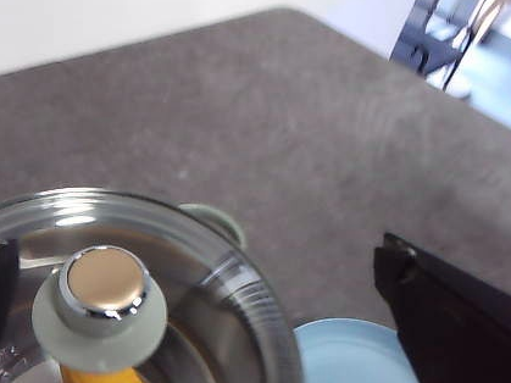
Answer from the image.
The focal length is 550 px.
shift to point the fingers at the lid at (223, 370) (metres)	0.02 to the right and 0.22 down
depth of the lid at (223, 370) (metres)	0.40
